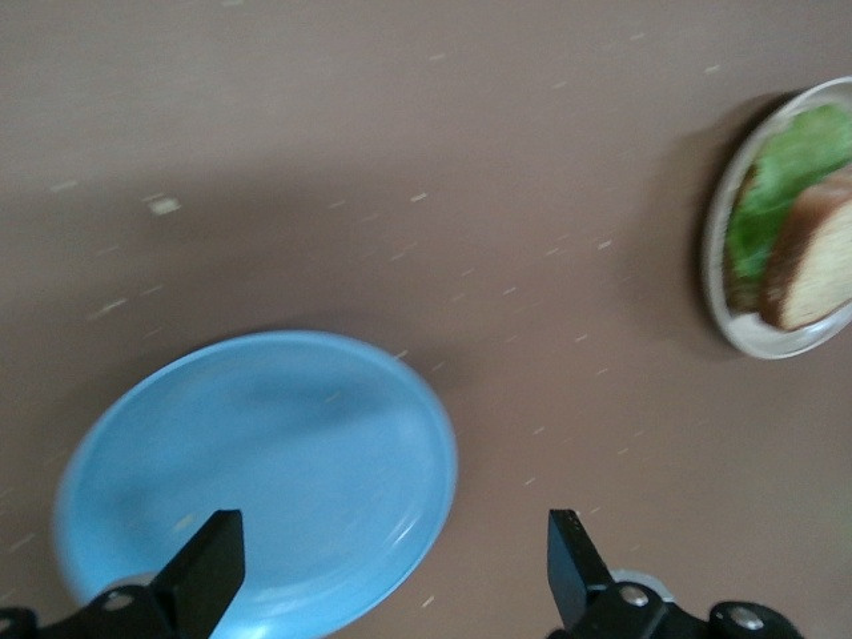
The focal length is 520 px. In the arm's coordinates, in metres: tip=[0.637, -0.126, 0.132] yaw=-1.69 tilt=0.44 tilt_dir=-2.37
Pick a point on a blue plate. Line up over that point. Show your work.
Blue plate: at (306, 431)
Spot straight below the gripper: (329, 367)
Error right in the image ≈ -0.014 m
Error up in the image ≈ -0.040 m
Image right, in the arm's axes = (cos(yaw), sin(yaw)) = (cos(-1.69), sin(-1.69)) = (-0.119, -0.993)
Image up, in the arm's axes = (-sin(yaw), cos(yaw)) = (0.993, -0.119)
Move = error right · image right + error up · image up = -0.014 · (-0.119, -0.993) + (-0.040) · (0.993, -0.119) = (-0.038, 0.019) m
Goal = tip + move = (0.637, -0.126) + (-0.038, 0.019) = (0.599, -0.107) m
Length of the move = √((-0.038)² + 0.019²) = 0.042 m
Lined up already (within 0.02 m)? 0.042 ≥ 0.02, so no
